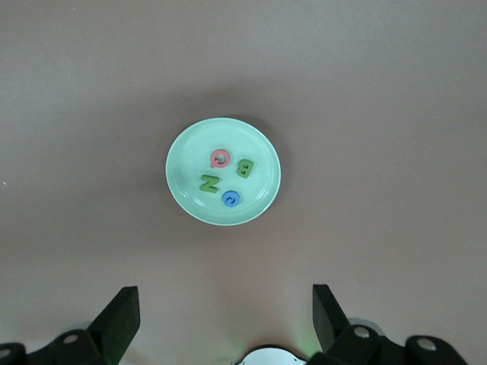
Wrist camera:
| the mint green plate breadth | 20 cm |
